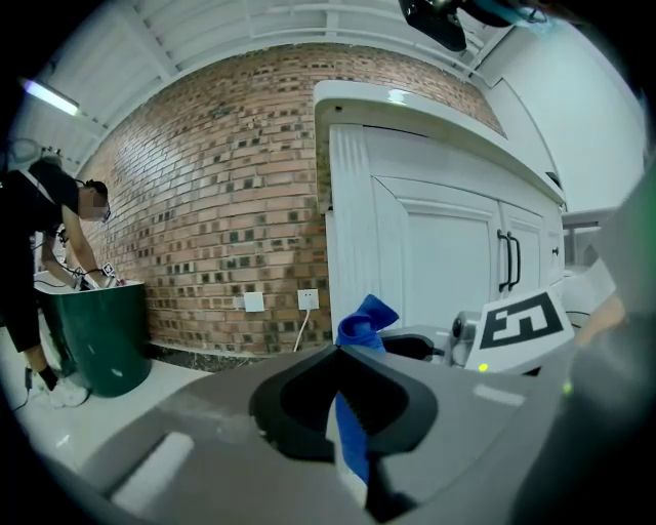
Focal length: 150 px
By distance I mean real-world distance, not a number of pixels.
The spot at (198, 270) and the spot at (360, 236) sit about eighty-one centimetres from each other.
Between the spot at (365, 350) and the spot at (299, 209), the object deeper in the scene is the spot at (299, 209).
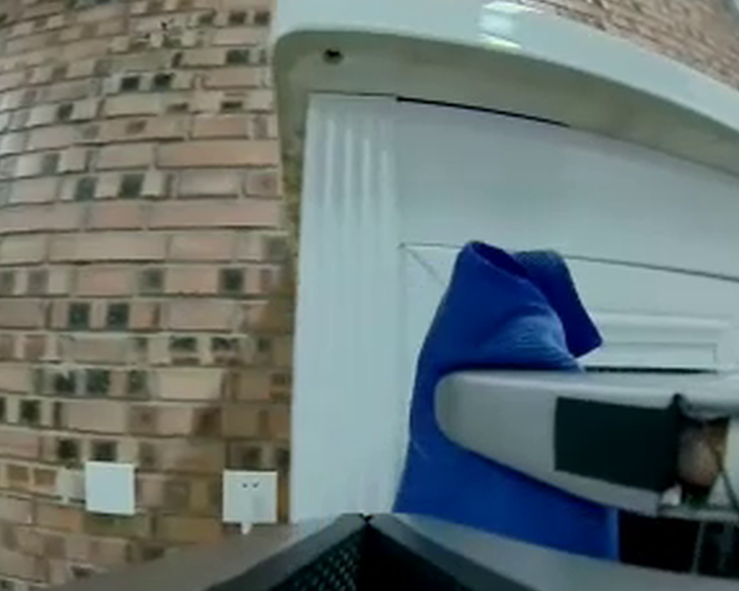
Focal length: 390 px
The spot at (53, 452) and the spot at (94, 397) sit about thirteen centimetres from each other.
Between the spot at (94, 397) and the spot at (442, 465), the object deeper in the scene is the spot at (94, 397).
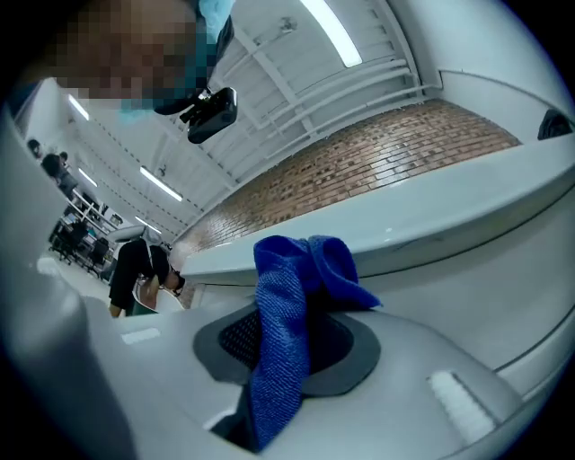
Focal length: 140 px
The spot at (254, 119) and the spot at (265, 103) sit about twenty-five centimetres from each other.
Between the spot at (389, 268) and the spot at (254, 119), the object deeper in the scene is the spot at (254, 119).
